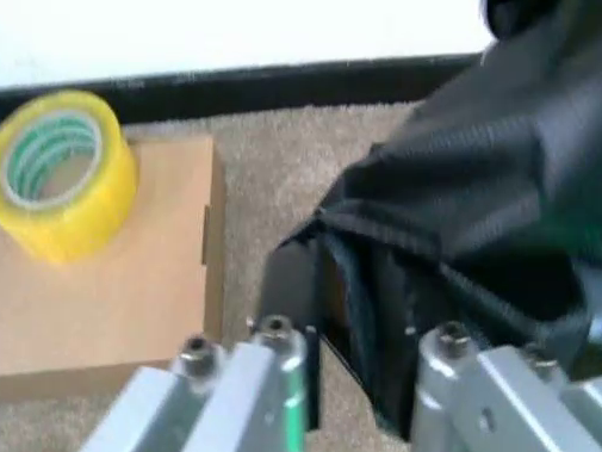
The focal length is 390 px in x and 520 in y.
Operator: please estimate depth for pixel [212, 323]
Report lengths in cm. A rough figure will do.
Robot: Around 35 centimetres.
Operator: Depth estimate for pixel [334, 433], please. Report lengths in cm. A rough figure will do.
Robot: Its depth is about 34 centimetres.
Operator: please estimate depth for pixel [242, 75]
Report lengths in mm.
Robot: Estimated at 464 millimetres.
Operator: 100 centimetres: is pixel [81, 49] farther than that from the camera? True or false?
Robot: False.
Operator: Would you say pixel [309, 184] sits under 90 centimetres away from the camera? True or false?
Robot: True.
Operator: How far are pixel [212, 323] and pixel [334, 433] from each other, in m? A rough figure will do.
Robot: I'd say 0.13 metres.
